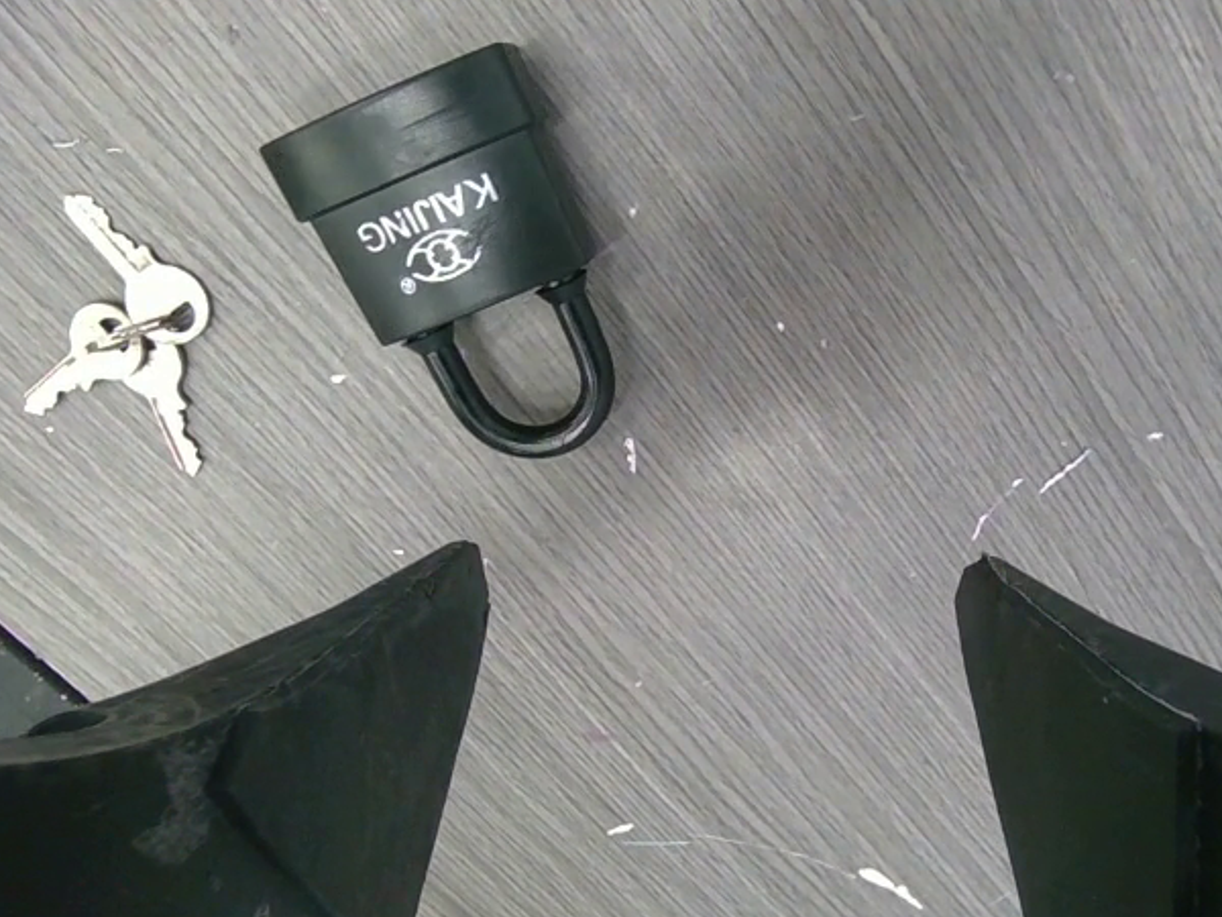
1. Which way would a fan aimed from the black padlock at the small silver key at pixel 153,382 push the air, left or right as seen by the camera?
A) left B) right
A)
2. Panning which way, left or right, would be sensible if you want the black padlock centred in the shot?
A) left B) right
A)
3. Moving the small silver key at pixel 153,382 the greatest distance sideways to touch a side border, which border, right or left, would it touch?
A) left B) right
B)
